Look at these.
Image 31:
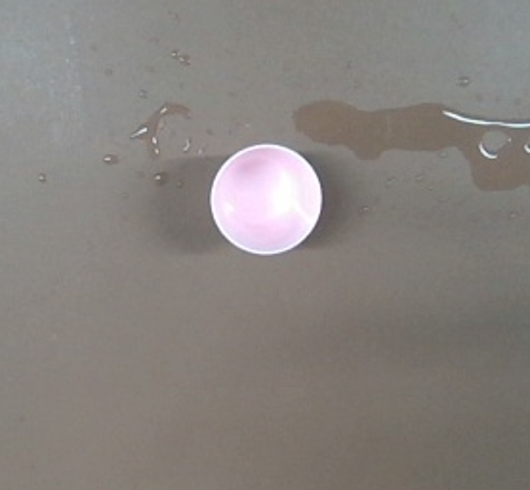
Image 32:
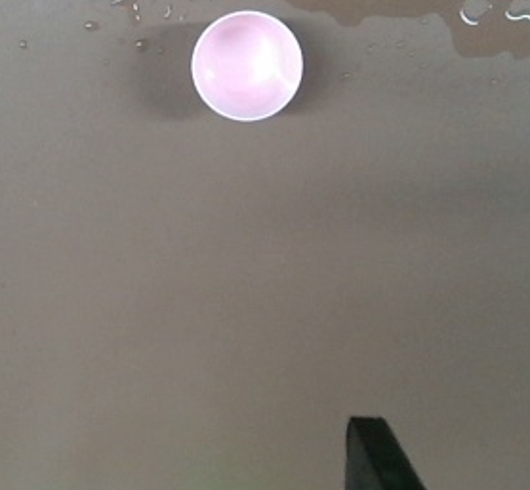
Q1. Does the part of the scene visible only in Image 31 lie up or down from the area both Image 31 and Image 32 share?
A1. up

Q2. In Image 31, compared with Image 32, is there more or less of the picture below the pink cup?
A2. less

